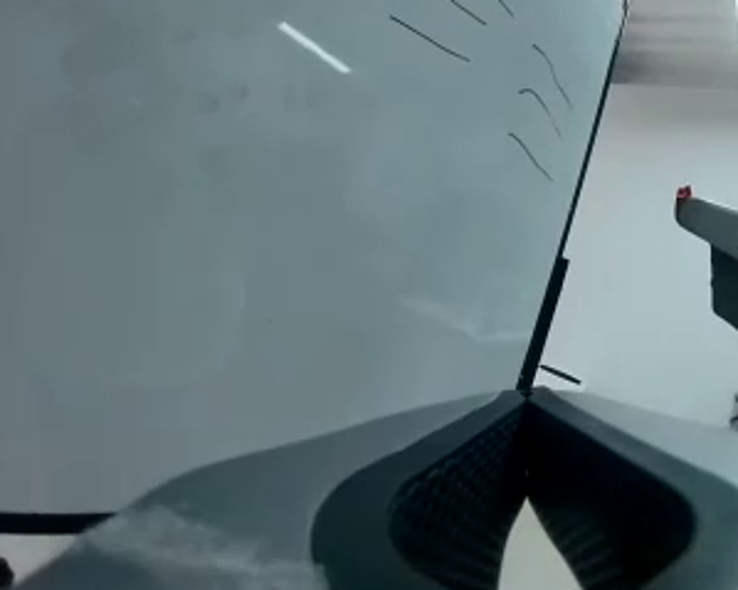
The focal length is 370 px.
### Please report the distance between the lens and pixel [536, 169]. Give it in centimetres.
46.7 cm

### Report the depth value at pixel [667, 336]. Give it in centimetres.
166.6 cm

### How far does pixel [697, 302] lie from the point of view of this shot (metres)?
1.552 m

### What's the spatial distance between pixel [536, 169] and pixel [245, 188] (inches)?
15.4 in

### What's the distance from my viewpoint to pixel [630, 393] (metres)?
1.798 m

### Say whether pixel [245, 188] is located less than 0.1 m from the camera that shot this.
no

